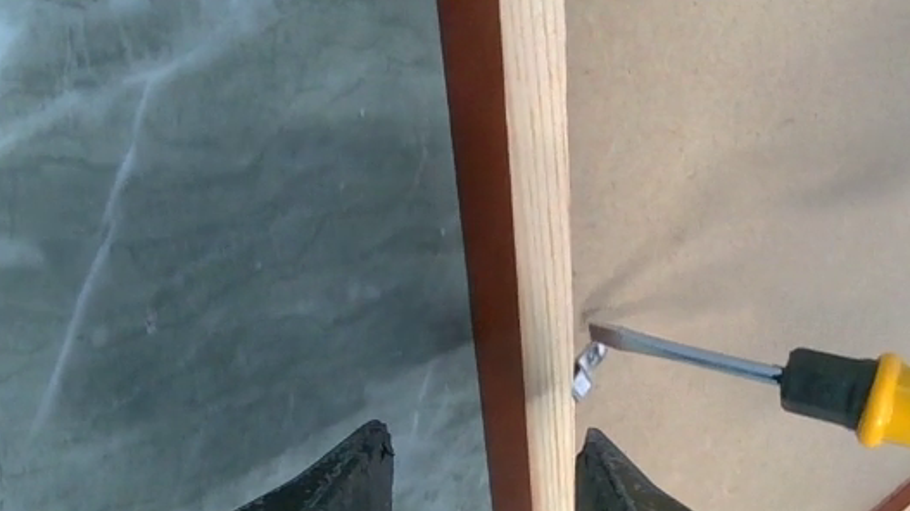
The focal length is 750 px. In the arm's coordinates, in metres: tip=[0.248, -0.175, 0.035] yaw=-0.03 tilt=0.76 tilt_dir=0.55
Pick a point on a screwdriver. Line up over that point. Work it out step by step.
Screwdriver: at (905, 406)
Spot straight below the gripper: (415, 385)
Gap right in the image: about 0.056 m
Gap up in the image: about 0.014 m (as if seen from straight overhead; perspective puts the point's pixel below the landing spot)
Image right, in the arm's axes = (cos(yaw), sin(yaw)) = (cos(-0.03), sin(-0.03)) = (1.000, -0.030)
Image up, in the arm's axes = (-sin(yaw), cos(yaw)) = (0.030, 1.000)
Move = gap right * image right + gap up * image up = 0.056 * (1.000, -0.030) + 0.014 * (0.030, 1.000) = (0.056, 0.012) m
New position = tip + move = (0.248, -0.175) + (0.056, 0.012) = (0.304, -0.163) m
Length of the move = sqrt(0.056^2 + 0.012^2) = 0.057 m
Lined up before the move (within 0.02 m)? 0.057 >= 0.02, so no
